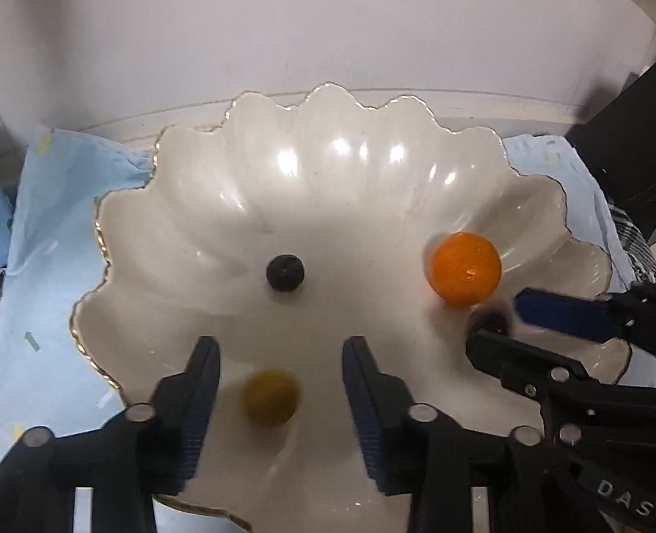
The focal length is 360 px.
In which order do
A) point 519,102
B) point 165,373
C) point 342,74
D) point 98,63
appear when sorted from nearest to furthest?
point 165,373
point 98,63
point 342,74
point 519,102

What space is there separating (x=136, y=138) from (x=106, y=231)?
0.117 metres

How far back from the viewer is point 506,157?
23.3 cm

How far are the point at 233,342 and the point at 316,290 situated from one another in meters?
0.058

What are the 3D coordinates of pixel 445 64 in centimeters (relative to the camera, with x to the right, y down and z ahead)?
(10.8, -17.3, 26.9)

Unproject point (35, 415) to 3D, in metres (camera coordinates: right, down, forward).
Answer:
(-0.158, 0.087, 0.139)

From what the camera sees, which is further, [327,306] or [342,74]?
[342,74]

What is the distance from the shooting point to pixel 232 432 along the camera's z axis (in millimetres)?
145

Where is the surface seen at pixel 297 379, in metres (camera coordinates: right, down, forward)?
(-0.015, 0.058, 0.180)

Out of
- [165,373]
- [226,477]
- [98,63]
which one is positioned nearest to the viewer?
[226,477]

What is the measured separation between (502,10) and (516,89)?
4.07 inches

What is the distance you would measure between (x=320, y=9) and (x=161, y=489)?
265 millimetres

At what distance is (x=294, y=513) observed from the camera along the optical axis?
0.112 meters

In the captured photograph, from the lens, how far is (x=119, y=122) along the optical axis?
8.26 inches

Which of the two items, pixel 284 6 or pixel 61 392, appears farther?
pixel 284 6

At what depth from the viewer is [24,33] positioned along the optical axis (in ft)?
0.410

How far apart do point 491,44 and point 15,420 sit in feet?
1.498

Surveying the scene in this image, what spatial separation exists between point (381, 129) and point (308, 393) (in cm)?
18.7

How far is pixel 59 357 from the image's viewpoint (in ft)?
0.536

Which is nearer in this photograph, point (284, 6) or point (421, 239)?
point (284, 6)

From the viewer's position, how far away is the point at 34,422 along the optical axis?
0.136 meters

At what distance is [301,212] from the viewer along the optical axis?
243 millimetres

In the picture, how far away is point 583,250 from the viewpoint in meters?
0.190
